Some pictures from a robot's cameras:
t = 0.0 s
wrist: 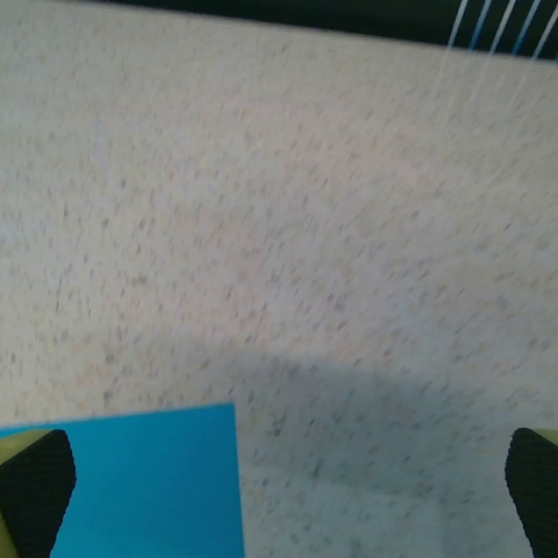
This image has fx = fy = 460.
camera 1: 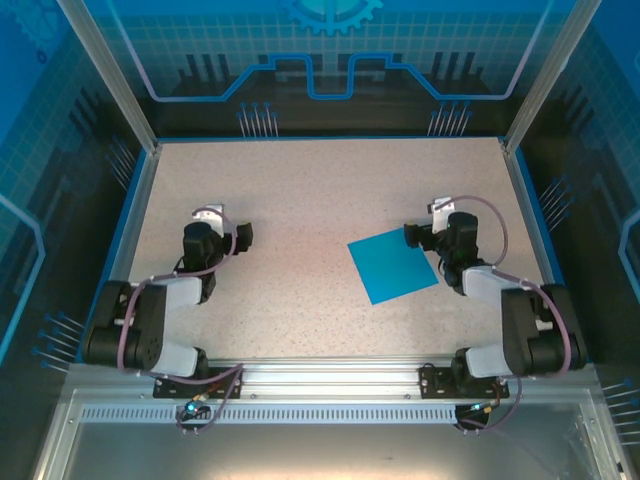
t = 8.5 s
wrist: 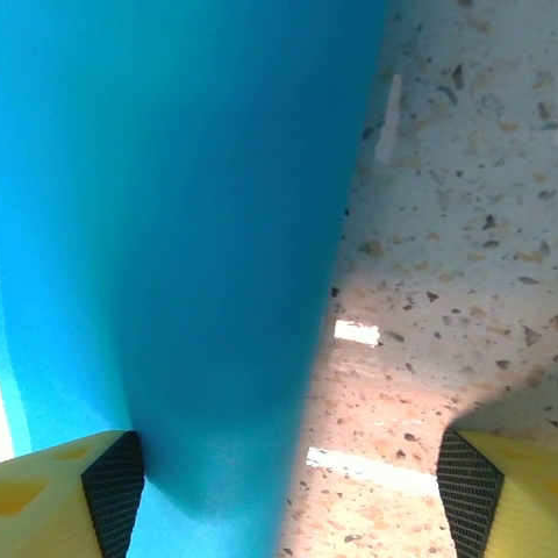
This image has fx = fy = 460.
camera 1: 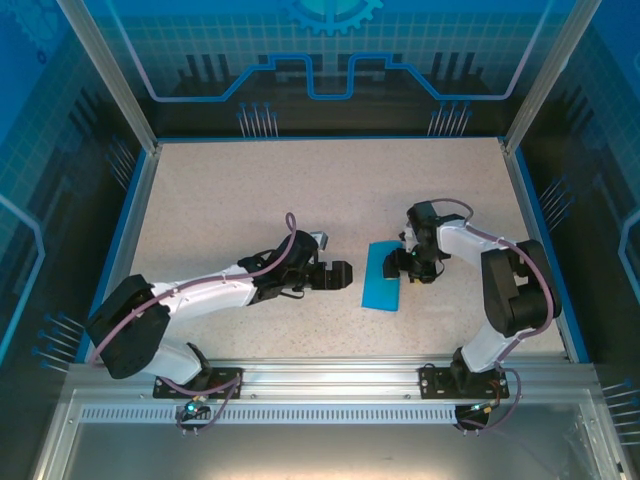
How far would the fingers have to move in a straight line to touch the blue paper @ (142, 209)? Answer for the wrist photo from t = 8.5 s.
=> 0.056 meters.
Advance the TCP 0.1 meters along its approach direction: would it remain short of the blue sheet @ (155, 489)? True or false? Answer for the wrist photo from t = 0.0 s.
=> False.
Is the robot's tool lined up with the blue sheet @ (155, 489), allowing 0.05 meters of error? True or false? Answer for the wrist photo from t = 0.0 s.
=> False.
